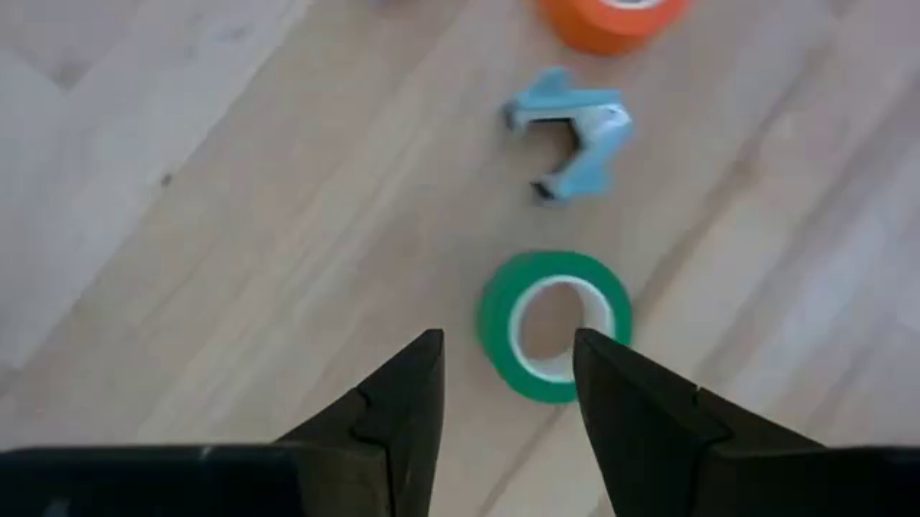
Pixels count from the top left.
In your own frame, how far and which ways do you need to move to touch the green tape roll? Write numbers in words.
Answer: nineteen millimetres to the right / fifty-one millimetres down / sixty-one millimetres forward
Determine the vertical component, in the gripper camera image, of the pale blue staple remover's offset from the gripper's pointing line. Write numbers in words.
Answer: fifty millimetres up
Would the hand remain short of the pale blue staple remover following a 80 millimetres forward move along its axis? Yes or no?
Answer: yes
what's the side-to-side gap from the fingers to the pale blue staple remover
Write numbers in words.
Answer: forty millimetres to the right
